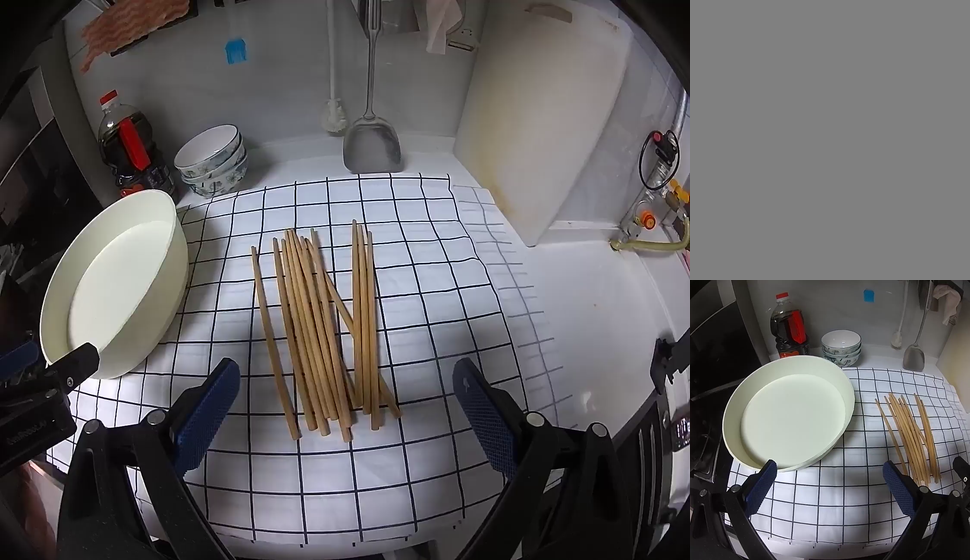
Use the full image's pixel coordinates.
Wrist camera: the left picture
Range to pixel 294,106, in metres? 0.359 metres
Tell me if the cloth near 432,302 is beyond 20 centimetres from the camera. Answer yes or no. Yes
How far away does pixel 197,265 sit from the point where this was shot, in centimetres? 31.2 centimetres
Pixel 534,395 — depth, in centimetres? 21.6 centimetres
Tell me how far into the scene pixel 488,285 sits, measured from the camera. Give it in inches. 11.2 inches
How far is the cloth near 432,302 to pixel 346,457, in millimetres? 181 millimetres
